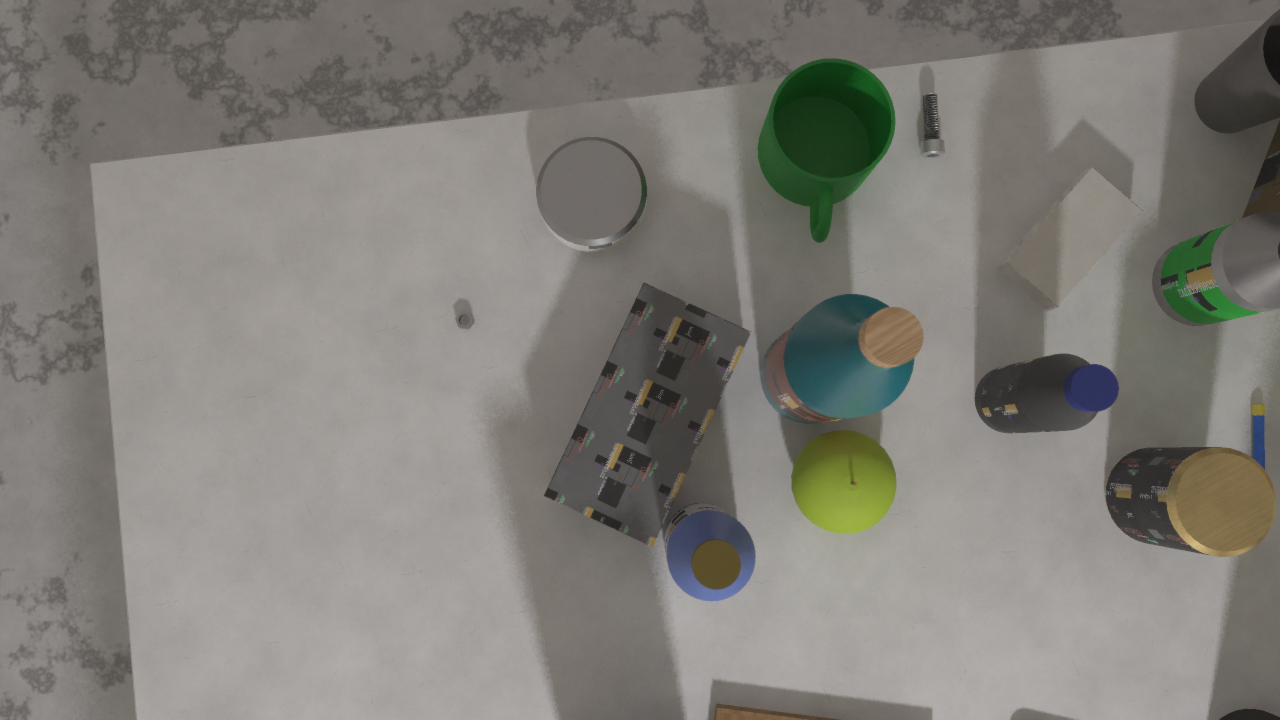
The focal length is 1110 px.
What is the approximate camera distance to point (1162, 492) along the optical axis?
0.760 m

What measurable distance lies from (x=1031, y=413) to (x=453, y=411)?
427 mm

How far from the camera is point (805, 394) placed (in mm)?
680

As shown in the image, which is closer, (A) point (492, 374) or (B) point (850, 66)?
(B) point (850, 66)

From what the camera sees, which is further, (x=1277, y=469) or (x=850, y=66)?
(x=1277, y=469)

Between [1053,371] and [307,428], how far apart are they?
0.551 m

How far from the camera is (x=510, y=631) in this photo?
2.796 ft

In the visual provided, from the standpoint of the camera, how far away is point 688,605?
2.798ft

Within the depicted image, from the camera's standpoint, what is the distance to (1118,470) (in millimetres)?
842

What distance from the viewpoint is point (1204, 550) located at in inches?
29.43

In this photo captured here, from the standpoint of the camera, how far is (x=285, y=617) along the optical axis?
0.854 m

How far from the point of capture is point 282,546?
859mm

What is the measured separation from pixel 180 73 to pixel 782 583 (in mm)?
1305

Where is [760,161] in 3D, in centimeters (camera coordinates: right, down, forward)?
(9.5, -15.6, 87.3)

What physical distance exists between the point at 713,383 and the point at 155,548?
45.1cm

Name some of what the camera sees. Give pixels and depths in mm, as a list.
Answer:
- mug (825, 136): 878 mm
- box (647, 414): 803 mm

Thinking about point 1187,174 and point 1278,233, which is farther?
point 1187,174

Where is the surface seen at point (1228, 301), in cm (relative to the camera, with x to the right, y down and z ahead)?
(41.4, -4.1, 78.0)
